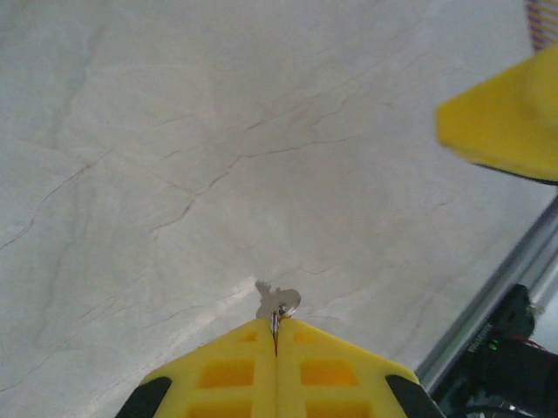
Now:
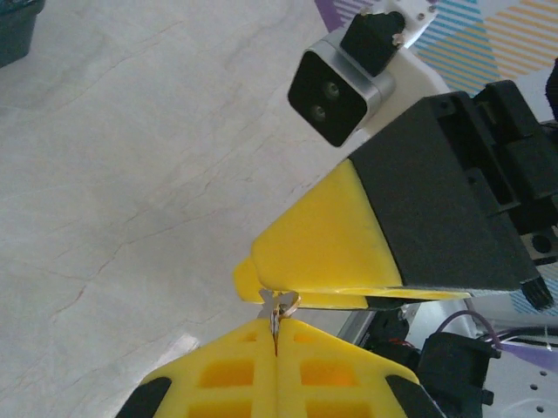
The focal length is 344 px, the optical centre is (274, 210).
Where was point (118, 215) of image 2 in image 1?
[239, 118]
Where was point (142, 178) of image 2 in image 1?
[272, 75]
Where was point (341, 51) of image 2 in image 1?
moved
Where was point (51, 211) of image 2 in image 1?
[164, 96]
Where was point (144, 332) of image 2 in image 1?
[251, 272]
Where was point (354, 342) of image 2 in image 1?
[470, 330]
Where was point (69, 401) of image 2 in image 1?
[162, 337]
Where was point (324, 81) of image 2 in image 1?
moved
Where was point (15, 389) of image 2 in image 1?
[106, 310]
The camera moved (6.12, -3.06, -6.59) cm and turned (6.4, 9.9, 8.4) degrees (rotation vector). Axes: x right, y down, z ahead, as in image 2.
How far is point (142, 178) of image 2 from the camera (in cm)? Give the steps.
Same point in image 1: (272, 75)
Lens distortion: small
Without the rotation = (272, 75) rotated by (-6.4, -9.9, -8.4) degrees = (196, 121)
Shift in y = 121 − 178 = -57 px
Pixels from centre = 121 − 210 = -89 px
Depth = (focal length × move down − pixels from centre × move ahead) ÷ shift = (344 × (-3.06) − (-89) × (-6.59)) ÷ (-57) = (-1052.64 − 586.51) ÷ (-57) = -1639.15 ÷ (-57) = 28.8 cm
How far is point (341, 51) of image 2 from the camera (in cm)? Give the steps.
Same point in image 1: it moved, so can't triangulate
Depth ≈ 15.1 cm
